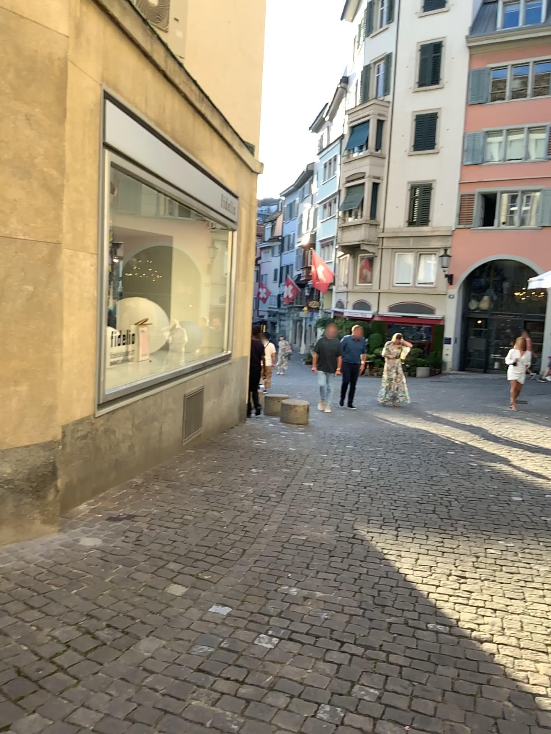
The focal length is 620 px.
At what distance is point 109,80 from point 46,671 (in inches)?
154

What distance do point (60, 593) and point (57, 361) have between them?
4.65ft

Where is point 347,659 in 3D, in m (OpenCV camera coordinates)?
(0.31, 1.30, 2.66)

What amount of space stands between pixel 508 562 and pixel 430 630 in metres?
1.27

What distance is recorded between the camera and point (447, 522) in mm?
4805

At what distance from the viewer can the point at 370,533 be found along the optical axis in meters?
4.45

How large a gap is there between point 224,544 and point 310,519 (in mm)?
928

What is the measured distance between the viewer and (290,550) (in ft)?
13.1

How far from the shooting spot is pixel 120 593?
3107 millimetres

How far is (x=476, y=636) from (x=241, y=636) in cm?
114

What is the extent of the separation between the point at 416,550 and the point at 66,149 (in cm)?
341

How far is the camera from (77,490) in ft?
14.4

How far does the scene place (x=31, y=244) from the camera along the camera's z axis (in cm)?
346

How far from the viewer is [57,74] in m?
3.56

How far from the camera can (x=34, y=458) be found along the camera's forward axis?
11.9 ft

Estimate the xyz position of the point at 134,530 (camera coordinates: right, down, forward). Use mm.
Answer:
(-921, 1134, 4062)

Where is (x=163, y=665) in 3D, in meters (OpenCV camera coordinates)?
(-0.45, 1.25, 2.50)

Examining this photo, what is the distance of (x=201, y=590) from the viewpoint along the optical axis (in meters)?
3.26
